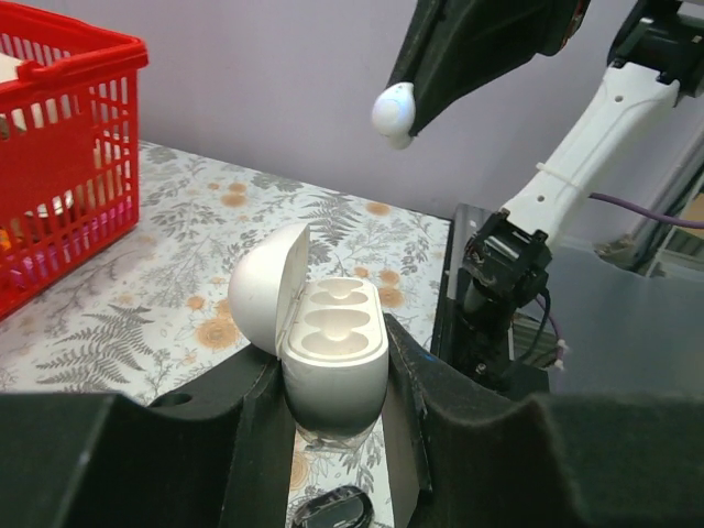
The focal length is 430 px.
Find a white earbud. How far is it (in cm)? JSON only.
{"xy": [394, 107], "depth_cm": 15.7}
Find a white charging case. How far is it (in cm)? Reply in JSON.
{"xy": [323, 327], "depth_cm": 10.3}
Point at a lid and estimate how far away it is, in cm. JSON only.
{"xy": [267, 281], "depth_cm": 9.5}
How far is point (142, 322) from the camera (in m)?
0.48
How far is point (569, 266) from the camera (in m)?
0.68
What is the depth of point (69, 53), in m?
0.51
